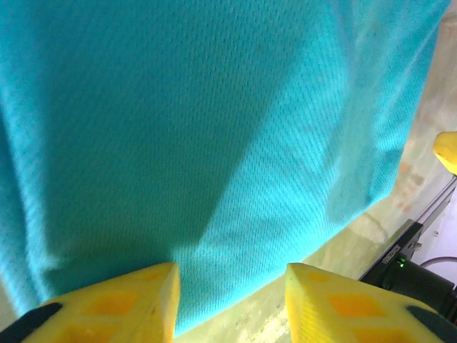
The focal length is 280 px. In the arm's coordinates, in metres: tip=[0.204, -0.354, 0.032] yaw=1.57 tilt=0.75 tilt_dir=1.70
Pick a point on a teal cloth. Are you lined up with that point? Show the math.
Teal cloth: at (215, 129)
Going straight down, the gripper lands at: (215, 246)
Gap right in the image ≈ 0.002 m
Gap up in the image ≈ 0.043 m
Image right, in the arm's axes = (cos(yaw), sin(yaw)) = (cos(1.57), sin(1.57)) = (0.001, 1.000)
Image up, in the arm's axes = (-sin(yaw), cos(yaw)) = (-1.000, 0.001)
Move = gap right × image right + gap up × image up = 0.002 × (0.001, 1.000) + 0.043 × (-1.000, 0.001) = (-0.043, 0.002) m
Target = tip + move = (0.204, -0.354) + (-0.043, 0.002) = (0.161, -0.352) m
Length of the move = √((-0.043)² + 0.002²) = 0.043 m
Lined up (within 0.02 m)? 0.043 ≥ 0.02, so no
